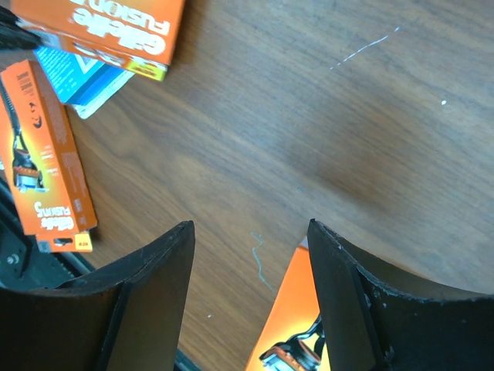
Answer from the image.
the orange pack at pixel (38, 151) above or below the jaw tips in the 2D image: Above.
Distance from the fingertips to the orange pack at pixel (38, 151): 28.1 cm.
